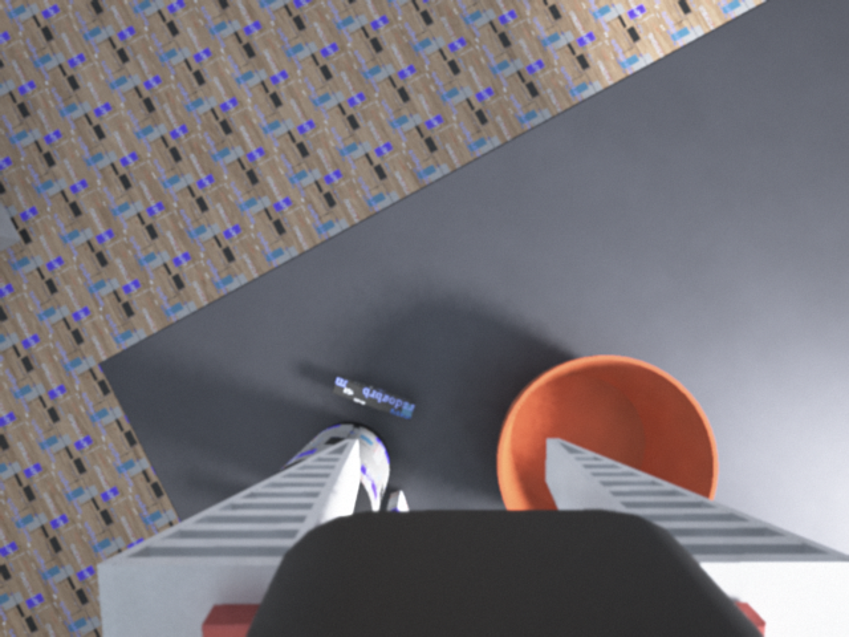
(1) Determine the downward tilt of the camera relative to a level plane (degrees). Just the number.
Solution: 88
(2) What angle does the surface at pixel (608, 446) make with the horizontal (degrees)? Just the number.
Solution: 0
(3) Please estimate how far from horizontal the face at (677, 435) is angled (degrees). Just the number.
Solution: 76
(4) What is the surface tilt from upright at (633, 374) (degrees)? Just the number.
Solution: 13
